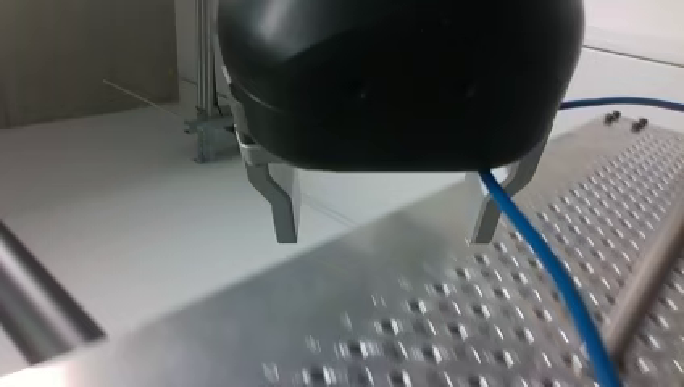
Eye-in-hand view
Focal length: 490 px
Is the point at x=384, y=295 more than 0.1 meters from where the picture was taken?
yes
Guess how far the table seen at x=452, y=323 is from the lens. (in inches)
about 8.0 inches
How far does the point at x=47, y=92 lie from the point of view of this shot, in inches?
about 81.0 inches
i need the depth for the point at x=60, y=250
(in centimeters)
about 130.7 centimeters
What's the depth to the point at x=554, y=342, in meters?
about 0.202 meters
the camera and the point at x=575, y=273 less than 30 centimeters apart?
yes
